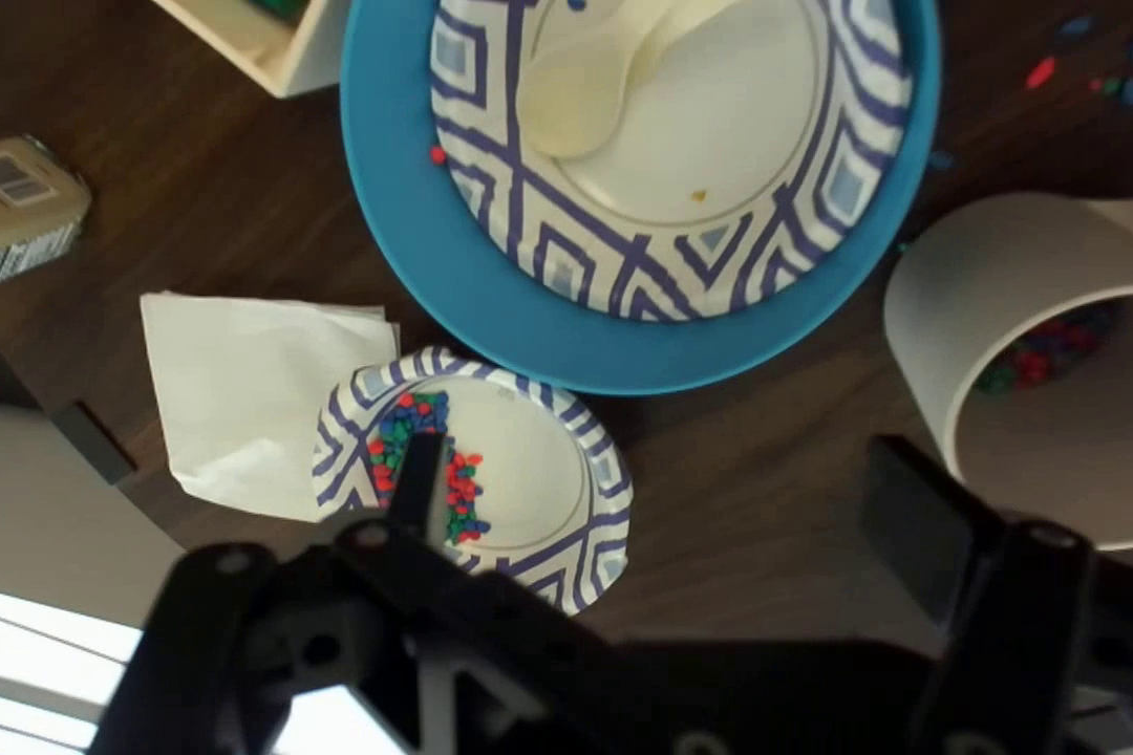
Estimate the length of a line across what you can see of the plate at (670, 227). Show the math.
Actual size ≈ 14.2 cm
Edge pixels: (449, 160), (891, 160)
Size in the image = 891 - 449 = 442 px
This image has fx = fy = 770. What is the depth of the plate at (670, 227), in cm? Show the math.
Distance from the camera = focal length * actual size / size in the image = 770 * 14.2 / 442 = 24.7 cm
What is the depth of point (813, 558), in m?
0.36
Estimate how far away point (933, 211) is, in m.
0.28
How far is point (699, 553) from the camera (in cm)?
37.3
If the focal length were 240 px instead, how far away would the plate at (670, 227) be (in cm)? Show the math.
Distance from the camera = focal length * actual size / size in the image = 240 * 14.2 / 442 = 7.7 cm
